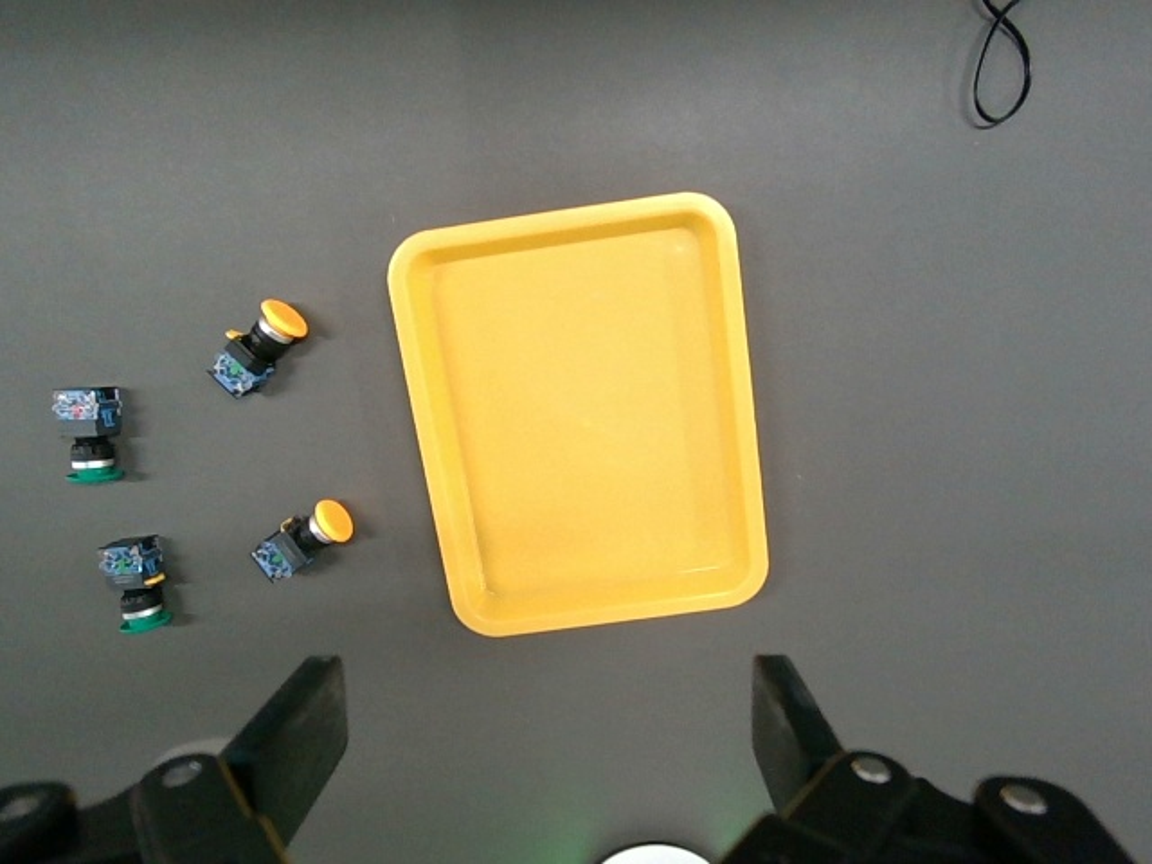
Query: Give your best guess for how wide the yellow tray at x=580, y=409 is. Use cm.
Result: Something like 26.6 centimetres.
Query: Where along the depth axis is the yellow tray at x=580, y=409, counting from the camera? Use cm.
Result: Its depth is about 57.2 centimetres.
